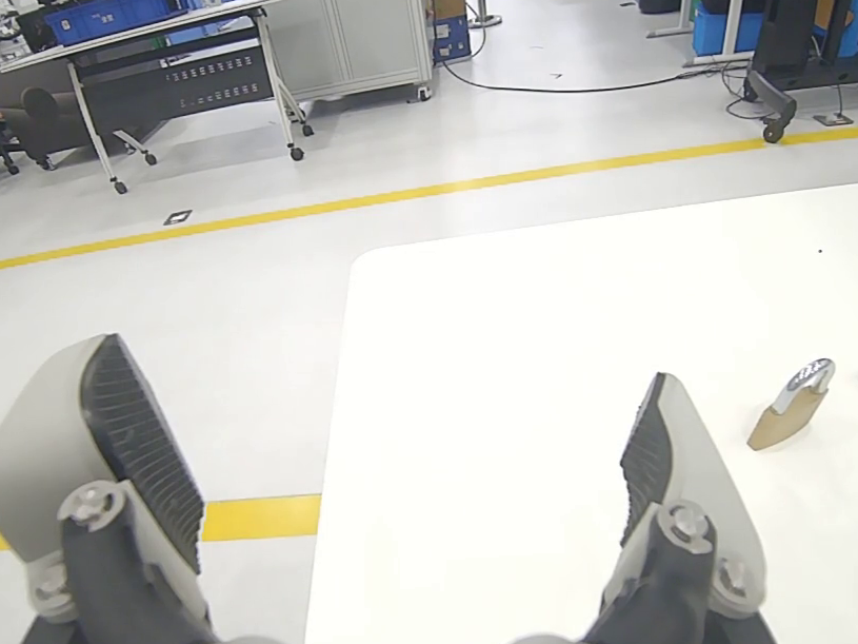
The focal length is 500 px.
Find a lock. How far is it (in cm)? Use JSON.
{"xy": [780, 427], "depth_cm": 29.7}
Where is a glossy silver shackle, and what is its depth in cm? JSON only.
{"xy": [816, 374], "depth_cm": 27.6}
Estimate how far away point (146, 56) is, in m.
2.455
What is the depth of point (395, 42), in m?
2.848
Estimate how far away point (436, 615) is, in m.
0.269
